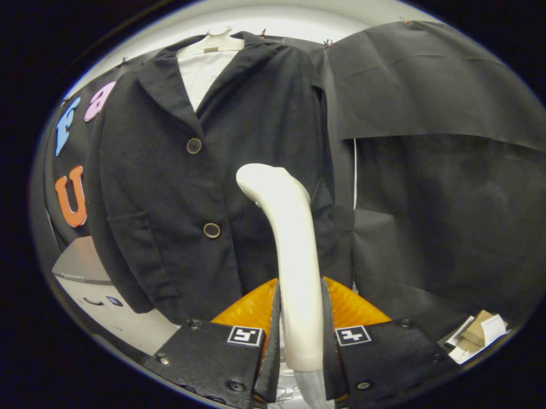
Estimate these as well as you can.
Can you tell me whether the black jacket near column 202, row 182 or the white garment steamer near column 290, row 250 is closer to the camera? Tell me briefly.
The white garment steamer sits closer.
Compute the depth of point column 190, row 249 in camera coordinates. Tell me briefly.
Somewhere near 22.7 cm.
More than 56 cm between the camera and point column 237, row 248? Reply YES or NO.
NO
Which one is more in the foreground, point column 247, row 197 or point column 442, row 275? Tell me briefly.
Point column 247, row 197 is in front.
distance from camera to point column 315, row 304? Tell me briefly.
Depth: 9.9 cm.
